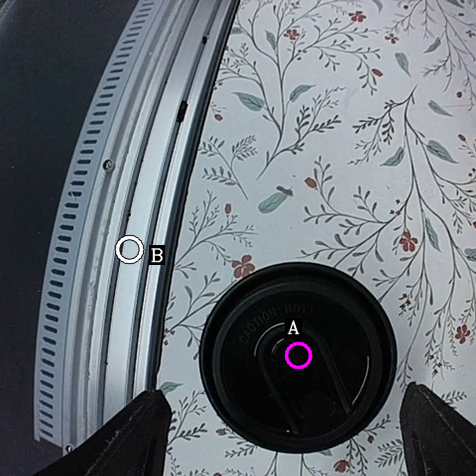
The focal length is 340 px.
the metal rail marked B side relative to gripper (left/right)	left
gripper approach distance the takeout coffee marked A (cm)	4
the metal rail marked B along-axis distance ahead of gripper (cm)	18
